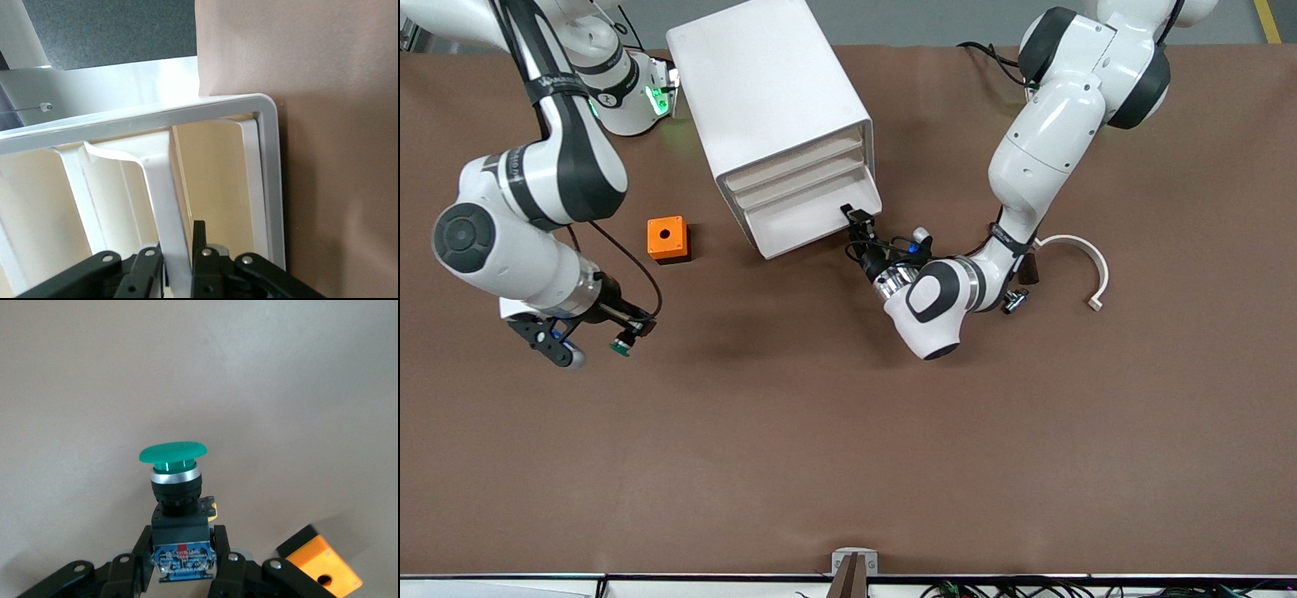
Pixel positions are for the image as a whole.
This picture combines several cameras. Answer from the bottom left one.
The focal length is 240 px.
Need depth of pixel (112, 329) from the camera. about 12.7 inches
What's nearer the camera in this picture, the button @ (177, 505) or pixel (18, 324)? the button @ (177, 505)
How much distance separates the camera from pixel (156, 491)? about 5.4 inches
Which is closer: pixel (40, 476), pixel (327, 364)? pixel (327, 364)
